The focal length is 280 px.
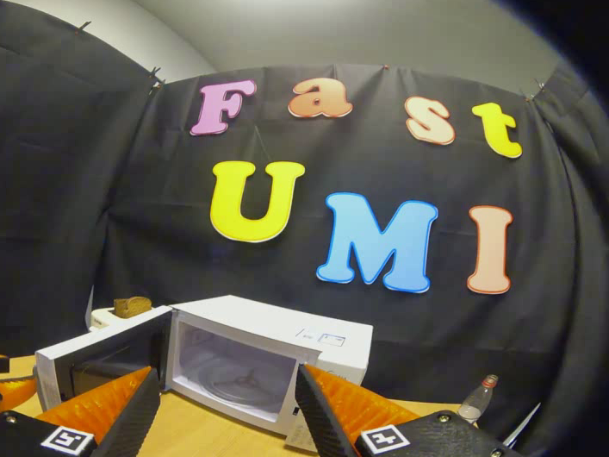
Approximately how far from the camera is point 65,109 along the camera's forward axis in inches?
33.25

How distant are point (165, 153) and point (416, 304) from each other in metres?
1.20

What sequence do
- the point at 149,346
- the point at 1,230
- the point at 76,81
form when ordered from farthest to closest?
the point at 76,81
the point at 1,230
the point at 149,346

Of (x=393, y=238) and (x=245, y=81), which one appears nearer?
(x=393, y=238)

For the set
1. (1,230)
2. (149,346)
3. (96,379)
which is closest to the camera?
(96,379)

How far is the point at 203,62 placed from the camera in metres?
2.30

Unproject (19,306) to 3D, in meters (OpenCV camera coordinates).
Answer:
(-1.189, 0.356, 0.652)

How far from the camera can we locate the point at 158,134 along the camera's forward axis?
114.9 centimetres

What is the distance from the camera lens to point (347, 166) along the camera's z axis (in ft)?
3.02

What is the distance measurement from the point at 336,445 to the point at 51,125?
150.8 centimetres

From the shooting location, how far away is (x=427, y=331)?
0.73m

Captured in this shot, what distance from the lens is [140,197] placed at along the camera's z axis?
1.01 metres

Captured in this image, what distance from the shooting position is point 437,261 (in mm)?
785

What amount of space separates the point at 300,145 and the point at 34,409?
3.757 feet

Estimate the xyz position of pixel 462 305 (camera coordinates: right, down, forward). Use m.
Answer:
(0.508, 0.241, 0.730)

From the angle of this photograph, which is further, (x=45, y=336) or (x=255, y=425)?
(x=45, y=336)

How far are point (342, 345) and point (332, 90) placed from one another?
1.05 m

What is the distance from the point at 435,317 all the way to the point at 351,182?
0.55 metres

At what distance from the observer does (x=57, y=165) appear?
854 millimetres

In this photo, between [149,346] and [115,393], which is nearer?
[115,393]

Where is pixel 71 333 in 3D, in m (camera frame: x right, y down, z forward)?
(-0.963, 0.499, 0.773)

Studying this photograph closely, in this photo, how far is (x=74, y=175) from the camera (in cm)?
94.0

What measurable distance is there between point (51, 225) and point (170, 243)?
61.2cm
